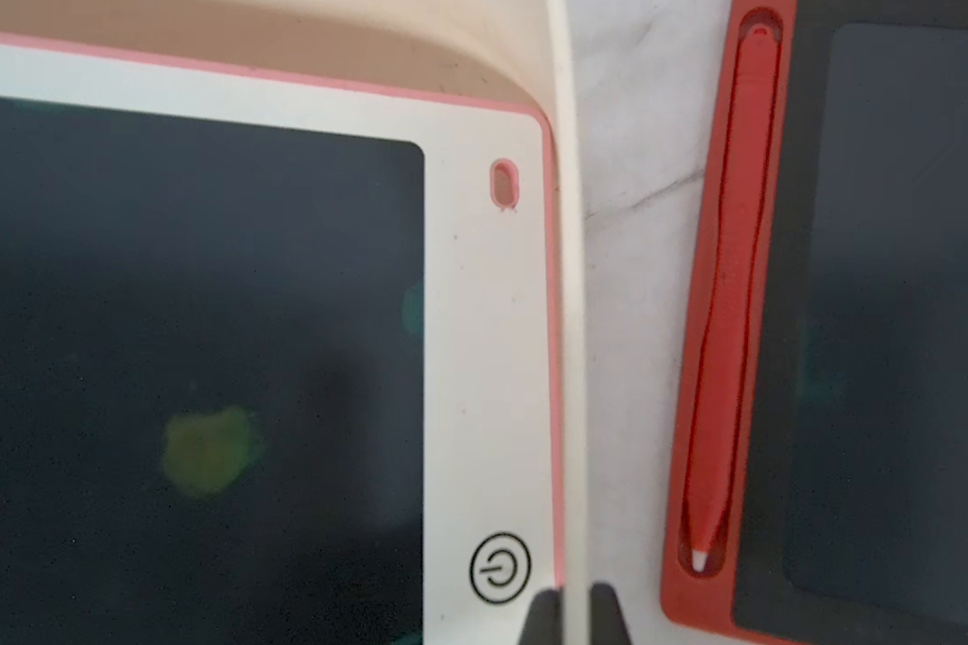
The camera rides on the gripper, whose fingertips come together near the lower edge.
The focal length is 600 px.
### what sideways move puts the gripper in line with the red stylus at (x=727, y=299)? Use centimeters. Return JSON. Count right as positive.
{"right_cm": 3}

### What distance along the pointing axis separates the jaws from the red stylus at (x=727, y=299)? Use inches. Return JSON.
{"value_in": 2}

